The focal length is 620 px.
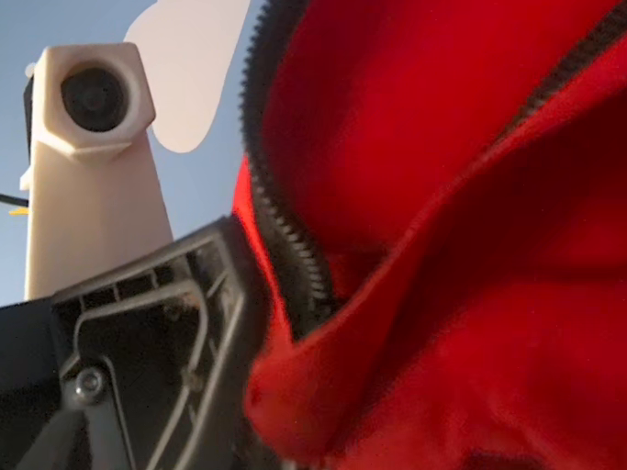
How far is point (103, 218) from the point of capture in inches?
6.92

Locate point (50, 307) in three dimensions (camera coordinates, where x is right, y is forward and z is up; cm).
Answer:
(-6.5, 15.2, -1.6)

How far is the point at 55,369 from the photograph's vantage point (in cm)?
15.1

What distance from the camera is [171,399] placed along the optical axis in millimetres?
148

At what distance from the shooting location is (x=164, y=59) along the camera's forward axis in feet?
2.610

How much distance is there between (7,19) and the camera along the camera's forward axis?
2.682 feet

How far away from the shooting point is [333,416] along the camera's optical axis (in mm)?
92

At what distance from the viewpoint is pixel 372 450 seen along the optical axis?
8.9cm

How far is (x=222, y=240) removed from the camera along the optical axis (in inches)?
5.07

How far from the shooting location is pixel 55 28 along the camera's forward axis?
81.1cm
